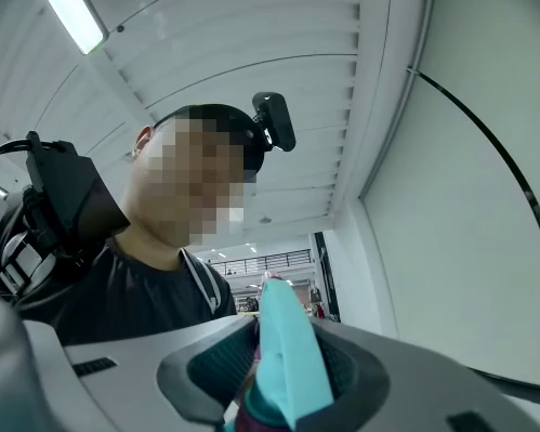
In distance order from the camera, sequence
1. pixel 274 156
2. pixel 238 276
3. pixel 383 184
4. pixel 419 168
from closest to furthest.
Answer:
1. pixel 419 168
2. pixel 383 184
3. pixel 274 156
4. pixel 238 276

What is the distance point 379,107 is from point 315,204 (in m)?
2.026

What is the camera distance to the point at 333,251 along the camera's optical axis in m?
3.668

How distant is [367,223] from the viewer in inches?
83.91

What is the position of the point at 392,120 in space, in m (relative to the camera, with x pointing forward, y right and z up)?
(1.200, 1.110, 0.912)

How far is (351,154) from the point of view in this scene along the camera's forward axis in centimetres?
175.7

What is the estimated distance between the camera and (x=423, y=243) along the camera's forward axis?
1.079 m

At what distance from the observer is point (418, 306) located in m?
1.096

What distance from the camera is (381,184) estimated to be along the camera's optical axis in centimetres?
168.8

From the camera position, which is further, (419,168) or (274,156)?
(274,156)

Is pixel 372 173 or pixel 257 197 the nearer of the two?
pixel 372 173

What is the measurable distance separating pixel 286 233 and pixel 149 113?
3051 mm

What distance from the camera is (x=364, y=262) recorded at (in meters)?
2.010

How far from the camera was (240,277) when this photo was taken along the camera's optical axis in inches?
192.97

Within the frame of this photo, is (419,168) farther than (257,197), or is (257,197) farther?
(257,197)

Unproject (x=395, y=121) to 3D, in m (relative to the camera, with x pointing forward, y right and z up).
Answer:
(1.163, 1.114, 0.883)

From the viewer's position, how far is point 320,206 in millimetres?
3109

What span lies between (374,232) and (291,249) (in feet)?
10.594

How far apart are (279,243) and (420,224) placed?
4.129 m

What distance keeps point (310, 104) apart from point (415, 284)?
2049 millimetres

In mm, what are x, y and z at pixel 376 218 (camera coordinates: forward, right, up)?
(1934, 1405, -2)

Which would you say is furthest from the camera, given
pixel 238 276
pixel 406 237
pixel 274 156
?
pixel 238 276

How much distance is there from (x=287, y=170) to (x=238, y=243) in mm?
2151
